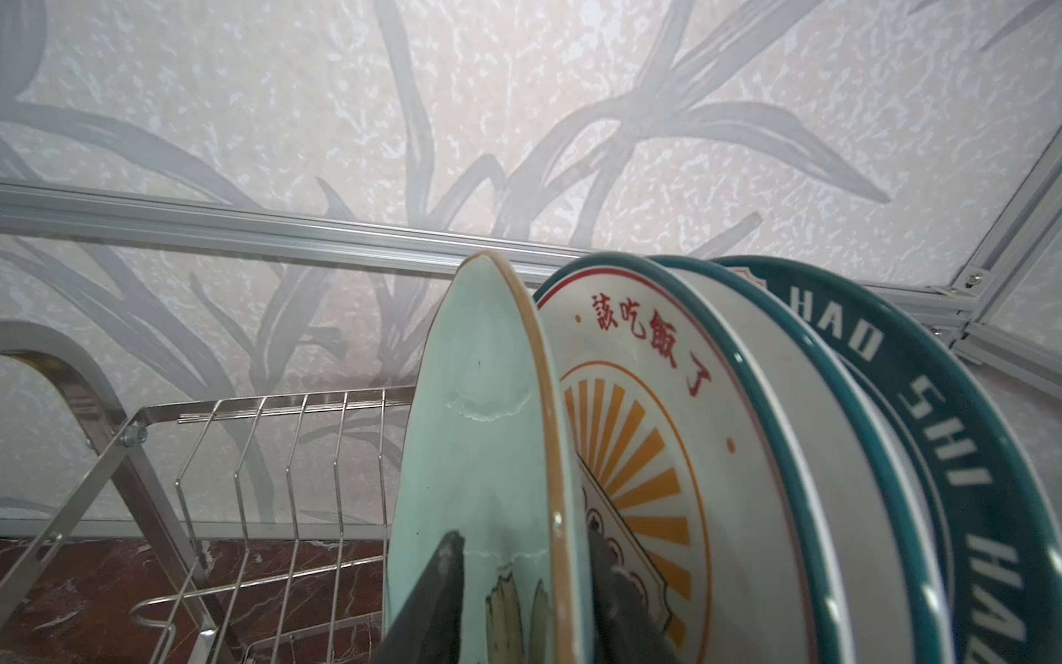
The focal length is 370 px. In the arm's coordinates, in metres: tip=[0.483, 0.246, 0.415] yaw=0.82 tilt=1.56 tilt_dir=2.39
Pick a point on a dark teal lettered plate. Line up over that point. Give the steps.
Dark teal lettered plate: at (949, 415)
Where the gripper would land: (512, 549)
Gap right in the picture ≈ 0.119 m
Gap up in the picture ≈ 0.021 m
Picture right, in the arm's axes = (cos(yaw), sin(yaw)) = (cos(0.82), sin(0.82)) = (0.682, 0.731)
Picture up, in the arm's axes = (-sin(yaw), cos(yaw)) = (-0.731, 0.682)
Move = gap right × picture right + gap up × picture up = 0.119 × (0.682, 0.731) + 0.021 × (-0.731, 0.682) = (0.066, 0.101) m
Goal = tip + move = (0.483, 0.246) + (0.066, 0.101) = (0.549, 0.347) m
Distance to move = √(0.066² + 0.101²) = 0.121 m
Lined up before the move (within 0.02 m)? 0.121 ≥ 0.02, so no
